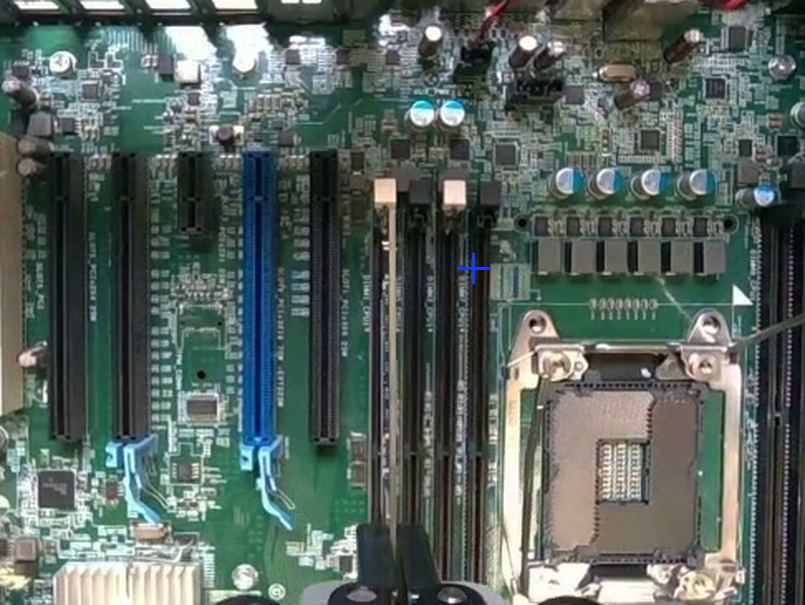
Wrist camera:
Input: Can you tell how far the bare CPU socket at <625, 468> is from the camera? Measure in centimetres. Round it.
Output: 21 cm
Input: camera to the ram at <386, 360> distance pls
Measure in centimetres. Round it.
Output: 21 cm
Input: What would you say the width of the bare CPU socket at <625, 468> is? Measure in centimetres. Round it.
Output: 5 cm
